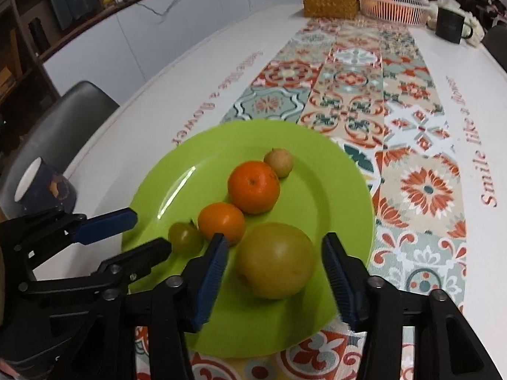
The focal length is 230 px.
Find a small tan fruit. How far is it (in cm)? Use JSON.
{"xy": [279, 162], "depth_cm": 18.8}
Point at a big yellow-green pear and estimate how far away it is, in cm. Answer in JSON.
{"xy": [275, 260], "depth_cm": 11.8}
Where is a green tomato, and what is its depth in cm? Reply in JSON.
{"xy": [184, 237], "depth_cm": 15.9}
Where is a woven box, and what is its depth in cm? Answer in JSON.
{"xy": [330, 0], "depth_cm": 49.9}
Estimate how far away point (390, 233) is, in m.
0.16
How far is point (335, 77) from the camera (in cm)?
31.2
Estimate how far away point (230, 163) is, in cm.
22.4
